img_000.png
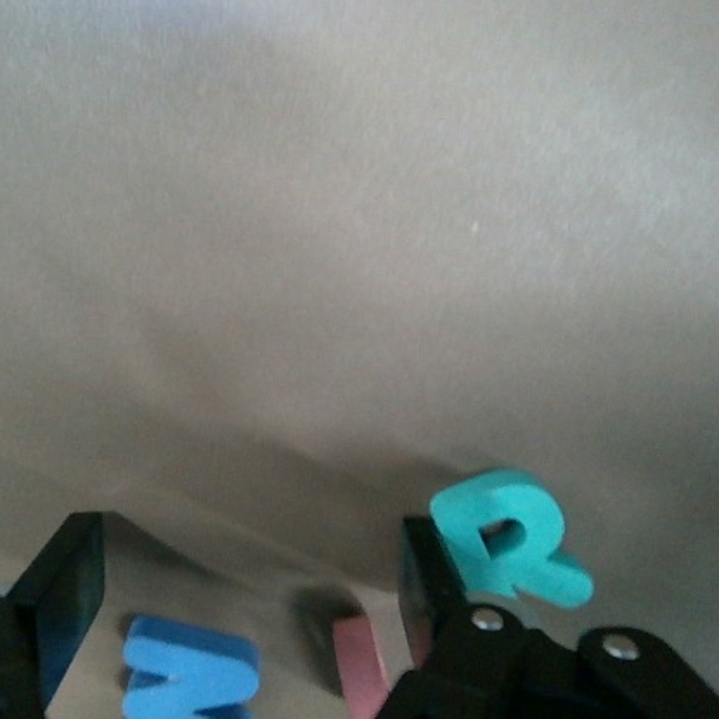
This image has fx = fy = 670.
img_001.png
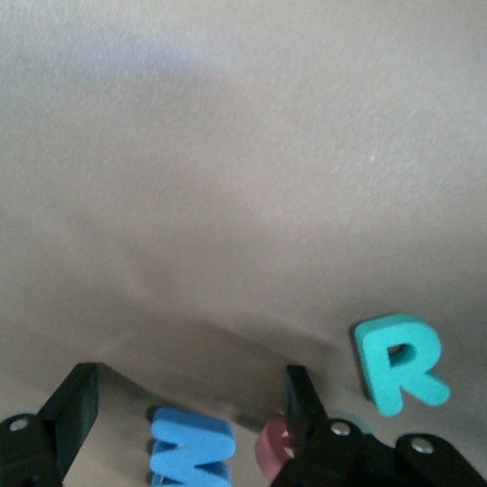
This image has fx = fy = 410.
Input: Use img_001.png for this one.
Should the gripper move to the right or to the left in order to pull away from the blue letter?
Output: left
